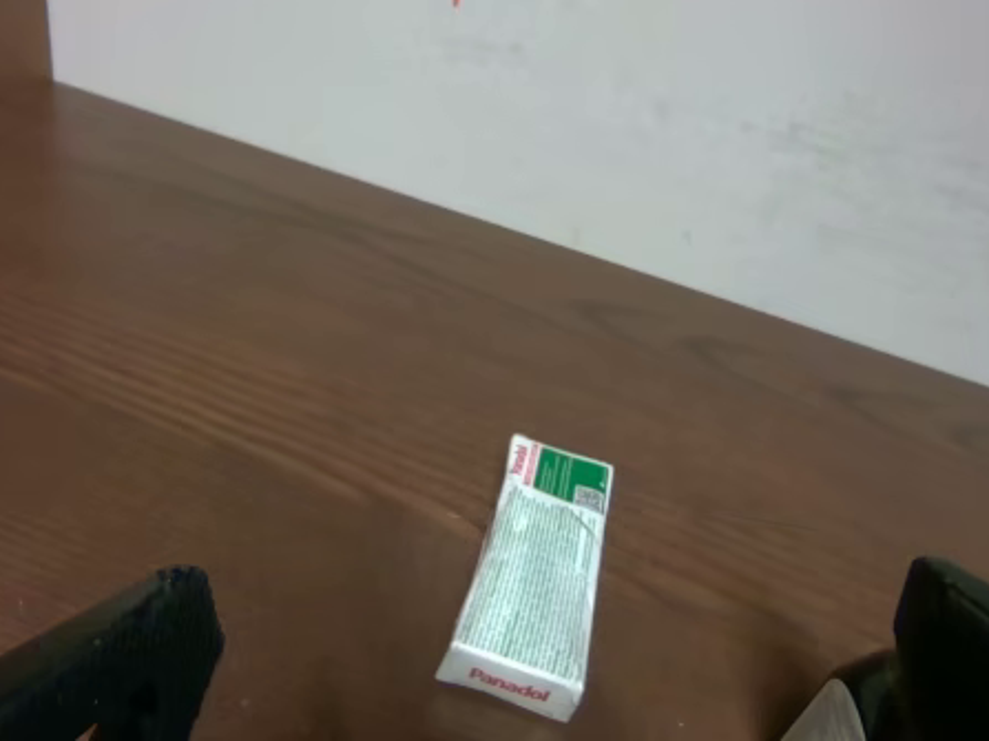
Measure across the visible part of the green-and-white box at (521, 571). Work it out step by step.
Physical size: about 4.6 cm
Edge pixels: (481, 559), (595, 595)
Apparent size = sqrt((595 - 481)^2 + (595 - 559)^2) = 120 px
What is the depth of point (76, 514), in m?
0.282
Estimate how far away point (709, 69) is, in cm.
53.1
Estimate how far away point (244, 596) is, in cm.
27.1
